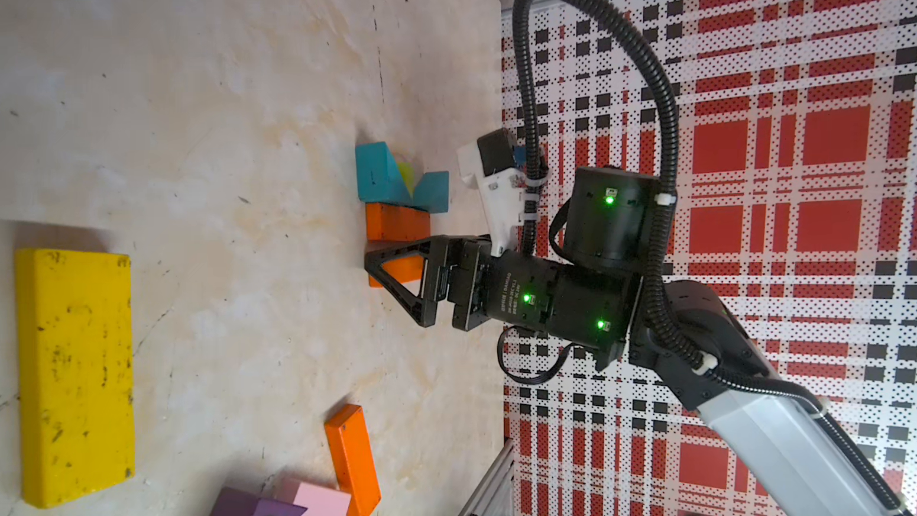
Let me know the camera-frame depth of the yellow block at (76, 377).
Approximately 15.0 centimetres.
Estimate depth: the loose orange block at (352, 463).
Approximately 30.4 centimetres.
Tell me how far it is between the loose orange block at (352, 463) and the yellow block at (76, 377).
Approximately 18.5 centimetres.
